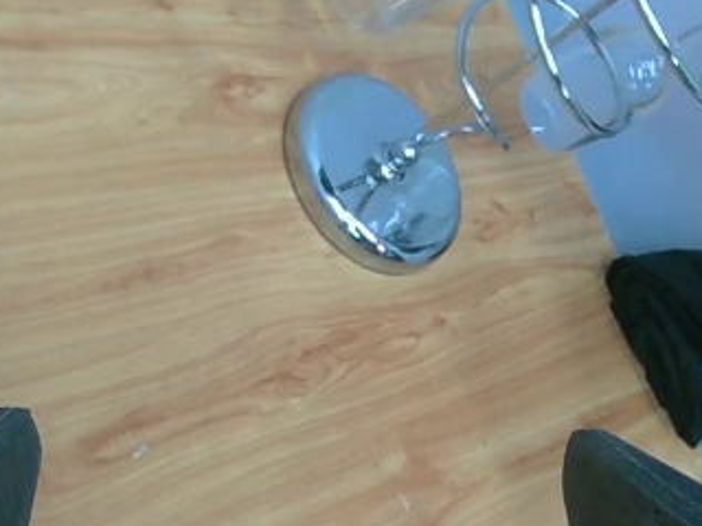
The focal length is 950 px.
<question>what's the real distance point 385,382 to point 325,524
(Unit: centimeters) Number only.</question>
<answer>10.9</answer>
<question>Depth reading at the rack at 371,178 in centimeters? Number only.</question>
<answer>63.7</answer>
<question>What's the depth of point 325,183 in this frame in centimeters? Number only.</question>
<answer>61.1</answer>
